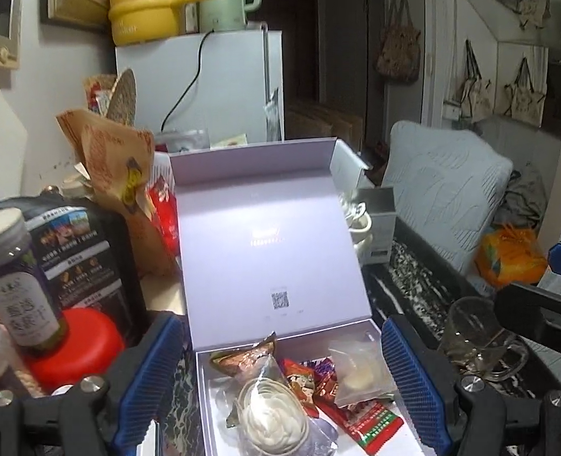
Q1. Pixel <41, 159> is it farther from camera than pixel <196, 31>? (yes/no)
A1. no

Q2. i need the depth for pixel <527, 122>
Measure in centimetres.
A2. 169.8 cm

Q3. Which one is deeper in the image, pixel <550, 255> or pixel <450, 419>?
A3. pixel <550, 255>

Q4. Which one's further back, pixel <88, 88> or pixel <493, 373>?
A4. pixel <88, 88>

